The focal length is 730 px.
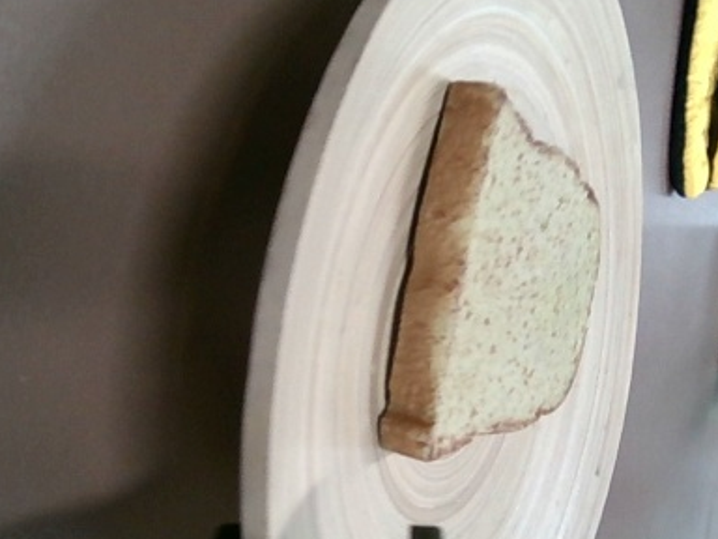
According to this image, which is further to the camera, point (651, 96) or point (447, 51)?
point (651, 96)

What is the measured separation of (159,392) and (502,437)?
17.3 centimetres

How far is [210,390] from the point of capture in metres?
0.190

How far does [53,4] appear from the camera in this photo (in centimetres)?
14.7

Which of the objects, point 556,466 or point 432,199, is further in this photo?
point 556,466

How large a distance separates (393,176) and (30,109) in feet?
0.330

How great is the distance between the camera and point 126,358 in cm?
16.7

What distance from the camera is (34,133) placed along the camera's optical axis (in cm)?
14.6

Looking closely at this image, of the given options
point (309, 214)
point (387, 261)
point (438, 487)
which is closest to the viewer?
point (309, 214)

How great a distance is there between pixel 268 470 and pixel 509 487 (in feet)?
0.661

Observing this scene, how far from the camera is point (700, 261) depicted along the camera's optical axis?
2.677 ft

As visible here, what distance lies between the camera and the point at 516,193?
253 millimetres

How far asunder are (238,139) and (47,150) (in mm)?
54

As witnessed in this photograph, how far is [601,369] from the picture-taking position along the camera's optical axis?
0.362 metres

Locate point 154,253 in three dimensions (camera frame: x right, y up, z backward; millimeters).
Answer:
(-48, 3, -171)

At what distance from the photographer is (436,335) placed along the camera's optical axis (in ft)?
0.722

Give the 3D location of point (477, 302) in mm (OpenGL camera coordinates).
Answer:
(39, -11, -237)

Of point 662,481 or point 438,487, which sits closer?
point 438,487

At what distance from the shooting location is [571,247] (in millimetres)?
304

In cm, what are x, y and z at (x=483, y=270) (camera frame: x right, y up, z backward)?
(4.1, -0.1, -23.8)

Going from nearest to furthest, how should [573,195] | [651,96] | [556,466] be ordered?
[573,195], [556,466], [651,96]

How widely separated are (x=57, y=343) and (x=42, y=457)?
24mm

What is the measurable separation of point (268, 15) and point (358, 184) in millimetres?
58
